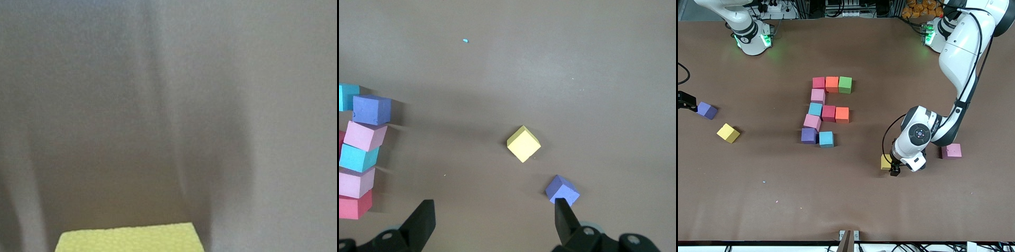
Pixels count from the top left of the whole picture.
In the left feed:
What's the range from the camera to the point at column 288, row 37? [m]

approximately 0.161 metres

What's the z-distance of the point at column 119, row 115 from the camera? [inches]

approximately 6.2 inches

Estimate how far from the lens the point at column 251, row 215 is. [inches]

approximately 6.7 inches

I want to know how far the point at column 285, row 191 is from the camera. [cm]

approximately 17.1 centimetres

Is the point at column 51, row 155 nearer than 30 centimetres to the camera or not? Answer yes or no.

yes

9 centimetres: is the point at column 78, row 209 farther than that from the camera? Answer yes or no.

yes

